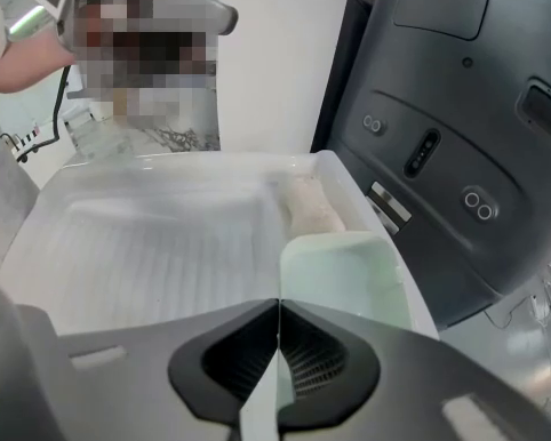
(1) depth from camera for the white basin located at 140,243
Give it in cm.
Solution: Roughly 19.0 centimeters from the viewpoint.
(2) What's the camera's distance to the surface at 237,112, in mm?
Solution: Around 340 millimeters.
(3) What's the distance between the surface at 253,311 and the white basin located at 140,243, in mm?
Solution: Roughly 192 millimeters.
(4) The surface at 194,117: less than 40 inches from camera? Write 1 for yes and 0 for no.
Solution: 1
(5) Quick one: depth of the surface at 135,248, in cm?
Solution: Roughly 18.6 centimeters.
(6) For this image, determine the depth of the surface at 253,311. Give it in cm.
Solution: Estimated at 8.9 centimeters.
